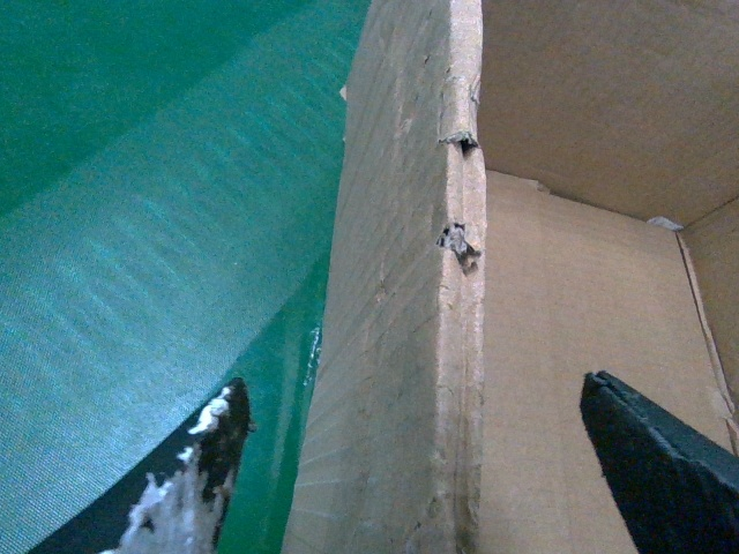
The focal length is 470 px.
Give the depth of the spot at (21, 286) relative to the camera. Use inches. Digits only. 9.4
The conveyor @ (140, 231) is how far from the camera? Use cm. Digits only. 27.0
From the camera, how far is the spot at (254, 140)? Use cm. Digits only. 31.6
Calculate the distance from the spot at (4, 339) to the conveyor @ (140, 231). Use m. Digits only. 0.085
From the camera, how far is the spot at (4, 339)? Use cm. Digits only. 22.7
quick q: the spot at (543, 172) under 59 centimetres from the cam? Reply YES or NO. YES
